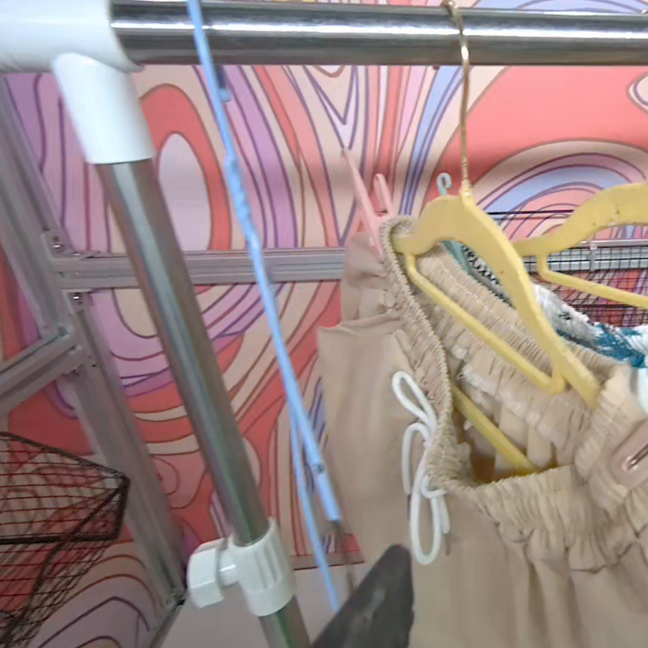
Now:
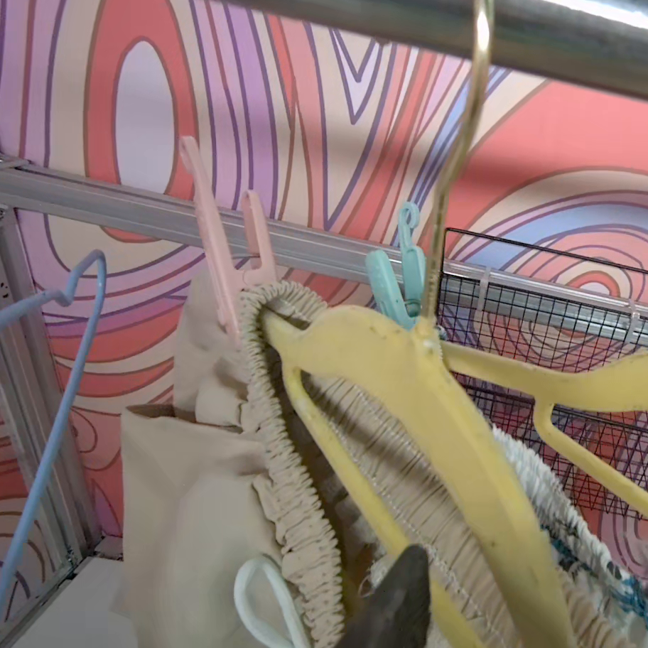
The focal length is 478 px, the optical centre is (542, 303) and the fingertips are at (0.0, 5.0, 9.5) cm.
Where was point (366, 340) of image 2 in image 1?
[443, 216]
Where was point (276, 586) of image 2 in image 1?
[412, 384]
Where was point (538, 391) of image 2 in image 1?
[532, 254]
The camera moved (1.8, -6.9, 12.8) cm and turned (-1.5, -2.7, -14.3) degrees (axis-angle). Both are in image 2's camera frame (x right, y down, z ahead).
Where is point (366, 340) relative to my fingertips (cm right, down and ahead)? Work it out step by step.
In image 1: (443, 216)
Lens distortion: small, but non-square pixels can throw off triangulation
Estimated depth ≈ 12.0 cm
Right of the camera = (x - centre x) * depth / focal length = (366 - 542) * 12.0 / 478 = -4.4 cm
Down from the camera = (y - centre y) * depth / focal length = (340 - 303) * 12.0 / 478 = 0.9 cm
From the fingertips = (right, down, depth) - fingertips = (-4.4, 0.9, 12.0) - (0.0, 5.0, 9.5) = (-4.4, -4.1, 2.5) cm
If I closed now, would that point be between the fingertips? no
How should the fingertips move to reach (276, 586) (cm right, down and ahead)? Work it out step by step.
In image 1: (412, 384)
Lens distortion: small
Corrected for the turn = (412, 384) rotated by (1.5, 2.7, 14.3) degrees = (422, 339)
Disparity in y = 339 - 586 = -247 px
Pixels from centre = 339 - 303 = 36 px
Depth = (focal length * move down - pixels from centre * move ahead) / disparity = (478 * (-6.9) - 36 * 12.8) / (-247) = (-3298.2 - 460.8) / (-247) = -3759 / (-247) = 15.2 cm
Right of the camera ≈ -8.5 cm
Down from the camera ≈ 8.5 cm
From the fingertips = (right, down, depth) - fingertips = (-8.5, 8.5, 15.2) - (0.0, 5.0, 9.5) = (-8.5, 3.5, 5.7) cm
If I closed now, would that point be between the fingertips? no
